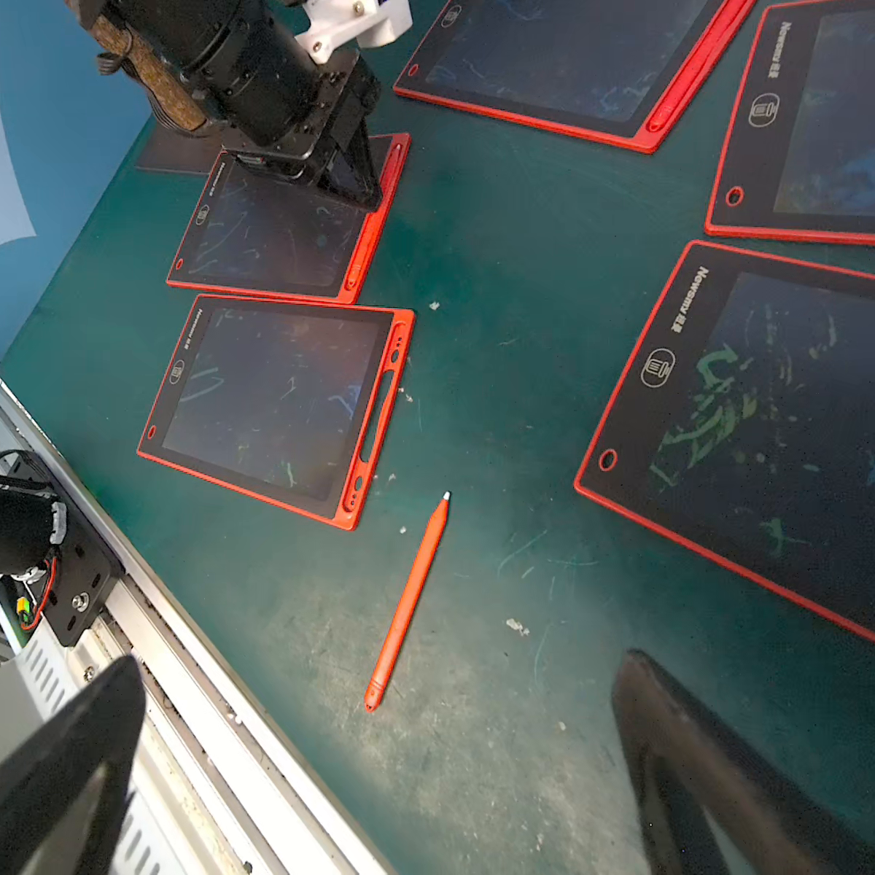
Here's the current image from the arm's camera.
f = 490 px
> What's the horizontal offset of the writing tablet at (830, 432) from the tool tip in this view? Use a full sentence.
The lateral shift required before the jaws line up with the writing tablet at (830, 432) is 20.7 centimeters right.
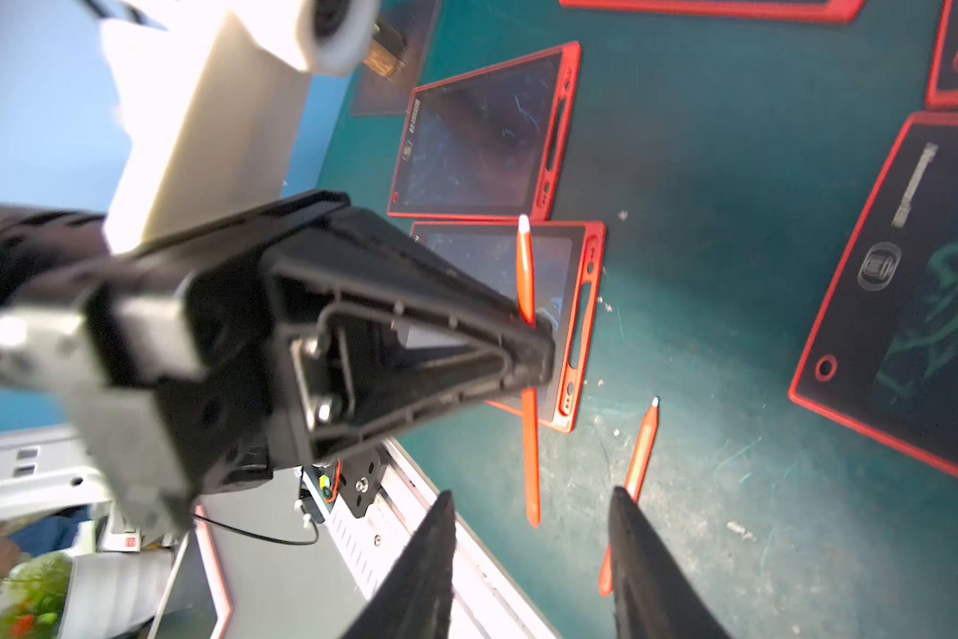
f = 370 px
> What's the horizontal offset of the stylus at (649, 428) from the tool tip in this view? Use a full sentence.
The lateral shift required before the jaws line up with the stylus at (649, 428) is 7.8 centimeters right.
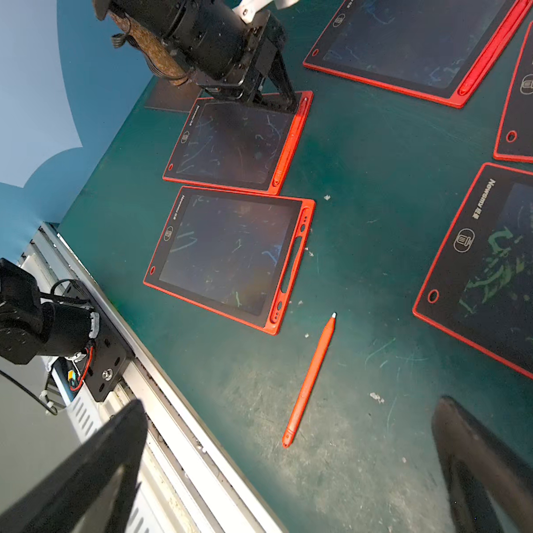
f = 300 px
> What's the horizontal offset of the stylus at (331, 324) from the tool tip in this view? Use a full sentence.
The lateral shift required before the jaws line up with the stylus at (331, 324) is 4.5 centimeters right.
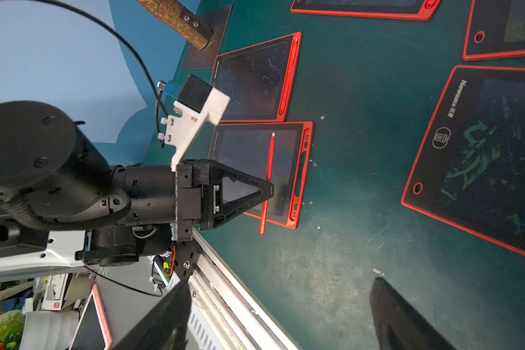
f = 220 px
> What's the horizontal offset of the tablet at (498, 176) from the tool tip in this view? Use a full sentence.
The lateral shift required before the jaws line up with the tablet at (498, 176) is 19.5 centimeters right.
